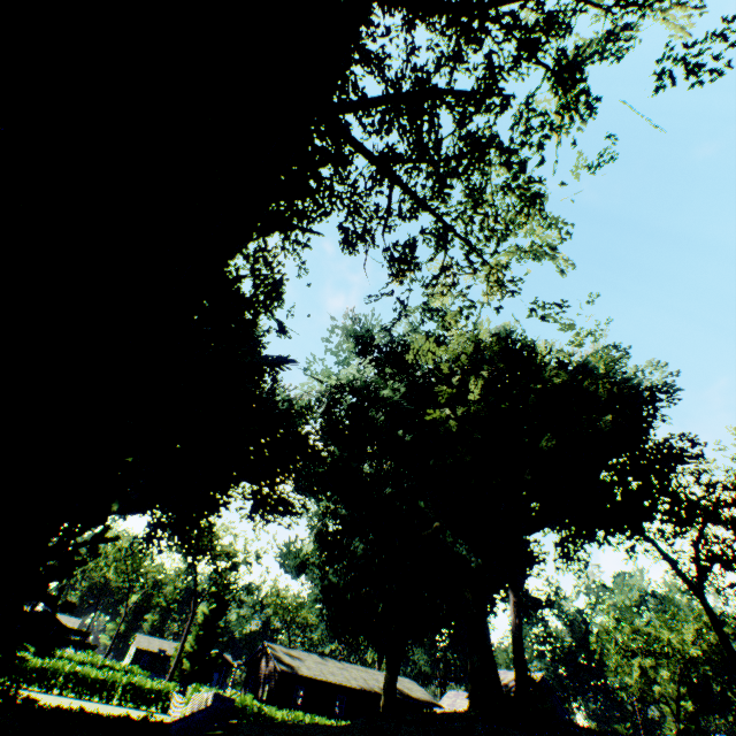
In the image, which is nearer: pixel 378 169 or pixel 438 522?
pixel 378 169

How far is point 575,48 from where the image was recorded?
20.1 feet

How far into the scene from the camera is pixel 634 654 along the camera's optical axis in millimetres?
52250

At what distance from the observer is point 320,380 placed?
3019 centimetres

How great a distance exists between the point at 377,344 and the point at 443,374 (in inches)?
262

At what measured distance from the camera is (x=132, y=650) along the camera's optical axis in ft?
253

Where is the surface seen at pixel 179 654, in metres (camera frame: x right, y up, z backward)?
(-22.19, -33.87, -43.44)

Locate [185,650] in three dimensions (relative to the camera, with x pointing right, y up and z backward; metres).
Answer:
(-26.67, -41.31, -53.84)

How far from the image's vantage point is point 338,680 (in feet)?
129

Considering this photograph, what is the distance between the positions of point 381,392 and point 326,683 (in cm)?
3401

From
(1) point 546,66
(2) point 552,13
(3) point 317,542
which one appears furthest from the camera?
(3) point 317,542

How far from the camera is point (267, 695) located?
3738 cm

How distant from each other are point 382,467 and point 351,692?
31.1m

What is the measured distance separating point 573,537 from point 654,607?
67.1 metres

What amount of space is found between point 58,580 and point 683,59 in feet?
39.5

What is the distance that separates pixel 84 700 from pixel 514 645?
3253 centimetres

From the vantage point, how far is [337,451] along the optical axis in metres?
33.2

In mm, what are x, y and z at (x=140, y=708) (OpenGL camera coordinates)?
(-18901, -28376, -30625)

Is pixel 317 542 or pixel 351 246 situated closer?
pixel 351 246

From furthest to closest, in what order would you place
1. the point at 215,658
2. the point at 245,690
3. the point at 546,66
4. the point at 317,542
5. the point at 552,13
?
the point at 215,658
the point at 245,690
the point at 317,542
the point at 546,66
the point at 552,13

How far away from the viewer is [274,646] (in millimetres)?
41688

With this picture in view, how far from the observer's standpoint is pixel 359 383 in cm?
3064

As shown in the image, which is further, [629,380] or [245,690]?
[245,690]
